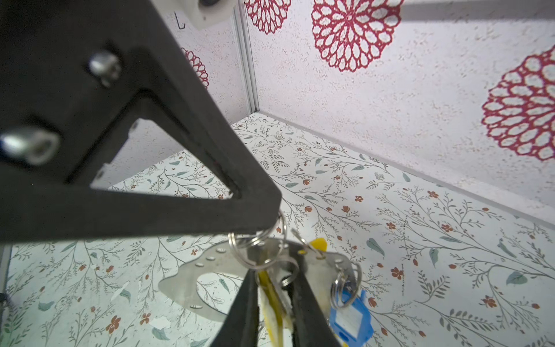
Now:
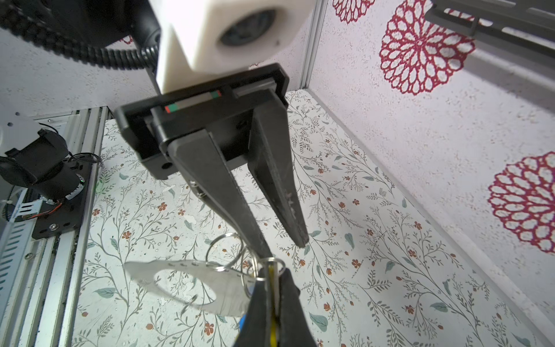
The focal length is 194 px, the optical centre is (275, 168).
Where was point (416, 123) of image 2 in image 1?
[379, 93]
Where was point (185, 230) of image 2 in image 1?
[157, 344]
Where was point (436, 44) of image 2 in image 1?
[366, 11]
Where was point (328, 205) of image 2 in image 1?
[331, 217]
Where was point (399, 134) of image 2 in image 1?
[366, 112]
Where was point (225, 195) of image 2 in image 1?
moved
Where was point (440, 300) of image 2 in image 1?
[510, 269]
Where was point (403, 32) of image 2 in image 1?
[329, 15]
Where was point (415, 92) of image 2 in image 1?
[365, 64]
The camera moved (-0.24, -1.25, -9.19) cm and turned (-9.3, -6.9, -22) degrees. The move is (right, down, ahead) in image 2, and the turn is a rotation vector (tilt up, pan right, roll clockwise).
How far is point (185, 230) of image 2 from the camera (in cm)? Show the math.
Same point in image 1: (157, 344)
Lens distortion: small, but non-square pixels can throw off triangulation
Depth: about 40.1 cm
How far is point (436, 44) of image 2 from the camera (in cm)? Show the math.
Same point in image 1: (366, 11)
Lens distortion: small, but non-square pixels can throw off triangulation
Depth: about 41.5 cm
